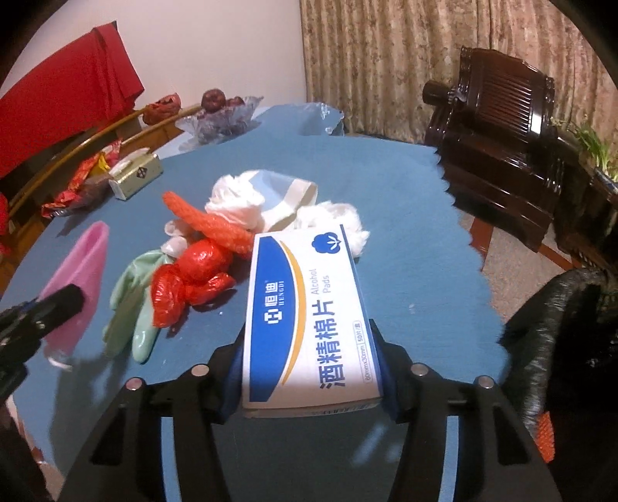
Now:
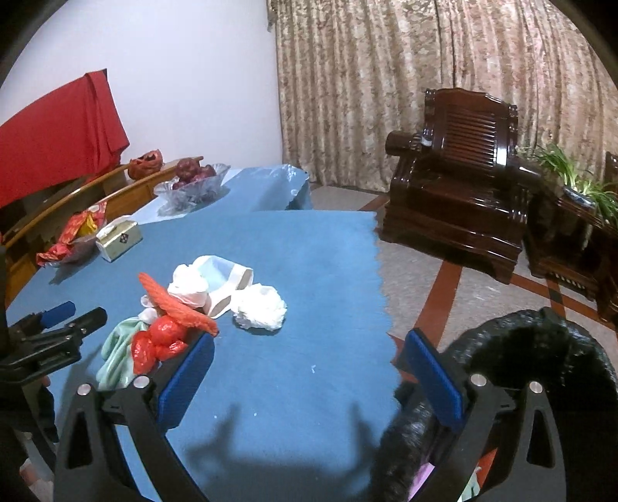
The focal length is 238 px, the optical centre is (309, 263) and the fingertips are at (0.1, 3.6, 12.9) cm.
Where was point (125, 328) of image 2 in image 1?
[142, 266]
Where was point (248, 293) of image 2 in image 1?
[319, 210]
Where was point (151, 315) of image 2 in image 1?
[178, 246]
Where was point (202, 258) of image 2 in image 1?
[249, 172]
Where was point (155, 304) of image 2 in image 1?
[186, 229]
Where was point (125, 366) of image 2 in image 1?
[141, 316]
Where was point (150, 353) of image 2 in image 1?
[178, 295]
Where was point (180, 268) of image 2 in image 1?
[223, 180]
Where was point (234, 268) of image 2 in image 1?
[294, 184]
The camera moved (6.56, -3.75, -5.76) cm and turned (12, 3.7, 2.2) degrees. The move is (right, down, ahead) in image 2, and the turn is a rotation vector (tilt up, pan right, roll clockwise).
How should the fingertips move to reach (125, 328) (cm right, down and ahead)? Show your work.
In image 1: (142, 266)
Lens distortion: too large to triangulate
Depth by eye ~ 23.3 cm
Right of the camera ~ -23.9 cm
Down from the camera ~ 8.6 cm
Offset = (right, down, depth) - fingertips = (-23.9, 8.6, 23.3) - (0.1, 3.6, 12.9) = (-24.0, 5.0, 10.4) cm
Between the fingers? no
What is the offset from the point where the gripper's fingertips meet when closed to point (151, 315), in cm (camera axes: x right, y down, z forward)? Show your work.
In image 1: (178, 246)
Lens distortion: too large to triangulate
Depth by eye ~ 25.5 cm
Right of the camera ~ -20.6 cm
Down from the camera ~ 6.8 cm
Offset = (right, down, depth) - fingertips = (-20.6, 6.8, 25.5) - (0.1, 3.6, 12.9) = (-20.7, 3.2, 12.6) cm
Between the fingers? no
